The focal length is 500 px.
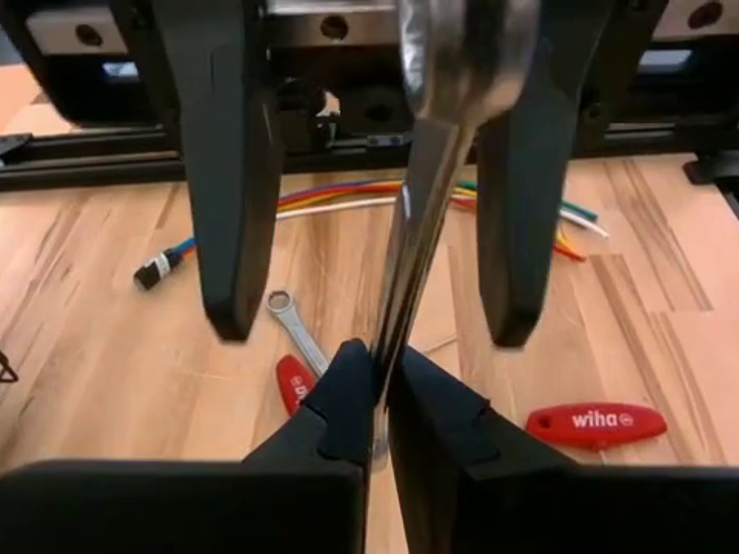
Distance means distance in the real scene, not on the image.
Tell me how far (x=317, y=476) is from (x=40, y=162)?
0.633 m

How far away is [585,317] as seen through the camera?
1.183ft

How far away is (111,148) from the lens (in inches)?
20.67

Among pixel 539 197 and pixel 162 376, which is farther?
pixel 162 376

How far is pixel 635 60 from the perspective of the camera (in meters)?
0.114

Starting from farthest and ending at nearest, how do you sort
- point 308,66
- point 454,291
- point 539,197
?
point 454,291
point 308,66
point 539,197

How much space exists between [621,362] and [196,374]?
28.9cm

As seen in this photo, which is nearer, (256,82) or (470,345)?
(256,82)

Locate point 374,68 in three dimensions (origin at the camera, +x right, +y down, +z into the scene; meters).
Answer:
(0.001, -0.054, 0.130)

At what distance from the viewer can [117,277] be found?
1.371ft

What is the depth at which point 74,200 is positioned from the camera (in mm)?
494

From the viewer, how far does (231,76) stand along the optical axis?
0.298 ft

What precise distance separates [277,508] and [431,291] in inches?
14.01

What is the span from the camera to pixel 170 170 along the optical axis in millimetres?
494

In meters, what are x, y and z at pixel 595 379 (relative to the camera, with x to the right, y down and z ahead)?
(0.144, 0.066, 0.330)

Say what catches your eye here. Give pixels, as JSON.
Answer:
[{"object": "slim silver wrench", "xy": [428, 216]}]

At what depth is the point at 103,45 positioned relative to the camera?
0.123 meters

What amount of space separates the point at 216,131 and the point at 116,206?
0.457m
